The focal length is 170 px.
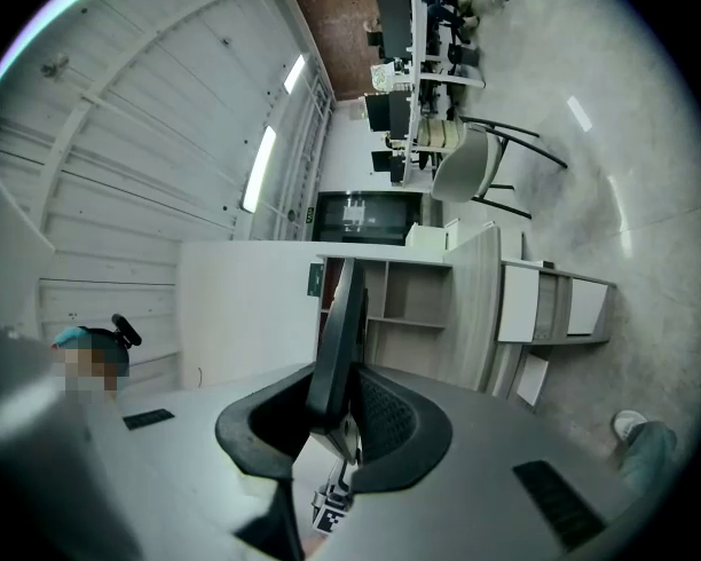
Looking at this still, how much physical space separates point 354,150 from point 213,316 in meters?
4.03

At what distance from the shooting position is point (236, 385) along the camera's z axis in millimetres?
64

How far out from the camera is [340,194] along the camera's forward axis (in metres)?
3.34

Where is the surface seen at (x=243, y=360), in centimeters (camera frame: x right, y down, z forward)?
(-70.8, 53.6, 98.5)

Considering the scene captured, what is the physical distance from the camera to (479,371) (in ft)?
1.24

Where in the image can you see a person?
(94,353)

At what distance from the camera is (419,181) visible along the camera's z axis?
294.8cm

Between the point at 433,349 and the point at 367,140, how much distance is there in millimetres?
4288

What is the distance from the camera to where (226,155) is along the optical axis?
1.47m

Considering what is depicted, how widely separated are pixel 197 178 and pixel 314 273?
173.4cm

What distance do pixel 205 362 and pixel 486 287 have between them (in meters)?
1.76

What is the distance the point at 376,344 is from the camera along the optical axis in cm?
83.6

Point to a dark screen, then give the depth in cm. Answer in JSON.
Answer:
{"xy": [356, 218], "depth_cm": 329.3}

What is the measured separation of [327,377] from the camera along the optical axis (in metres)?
0.08

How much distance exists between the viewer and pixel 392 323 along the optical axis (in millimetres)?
827

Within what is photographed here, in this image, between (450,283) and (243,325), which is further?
(243,325)

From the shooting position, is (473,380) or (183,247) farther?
(183,247)

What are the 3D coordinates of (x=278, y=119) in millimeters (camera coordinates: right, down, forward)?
(-1159, -2645, 2071)
